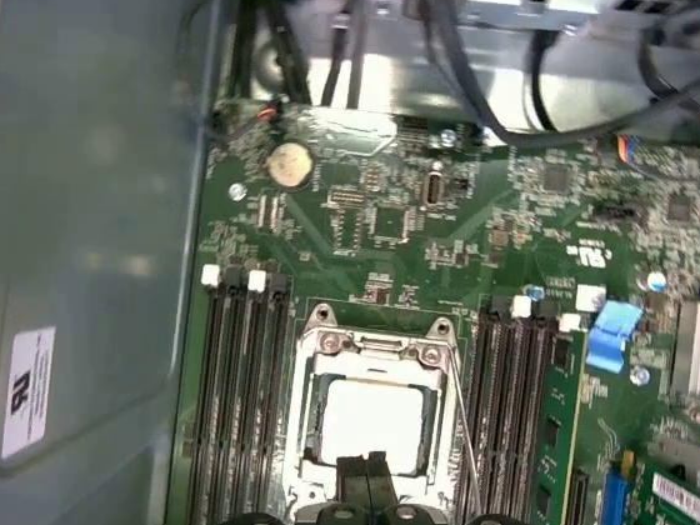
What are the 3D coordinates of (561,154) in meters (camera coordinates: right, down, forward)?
(0.098, -0.050, 0.233)

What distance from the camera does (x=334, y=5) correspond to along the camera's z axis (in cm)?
25.0

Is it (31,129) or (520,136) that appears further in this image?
(520,136)

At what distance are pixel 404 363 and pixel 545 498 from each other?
0.268ft

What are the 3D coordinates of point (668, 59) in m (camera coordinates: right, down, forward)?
(0.157, -0.100, 0.250)

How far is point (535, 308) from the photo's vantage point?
21.6 centimetres

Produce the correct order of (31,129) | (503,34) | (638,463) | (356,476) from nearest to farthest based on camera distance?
1. (31,129)
2. (356,476)
3. (638,463)
4. (503,34)

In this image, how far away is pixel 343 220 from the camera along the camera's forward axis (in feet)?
0.76

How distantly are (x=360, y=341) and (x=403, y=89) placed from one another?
0.13 metres

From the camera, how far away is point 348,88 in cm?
24.9

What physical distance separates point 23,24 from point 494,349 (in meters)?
0.20

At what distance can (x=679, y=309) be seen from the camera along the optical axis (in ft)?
0.76

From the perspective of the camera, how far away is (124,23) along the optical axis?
0.14 metres

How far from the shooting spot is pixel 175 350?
221 millimetres

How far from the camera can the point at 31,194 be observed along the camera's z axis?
110 millimetres

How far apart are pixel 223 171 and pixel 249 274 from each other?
0.168 ft

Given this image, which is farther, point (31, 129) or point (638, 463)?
point (638, 463)
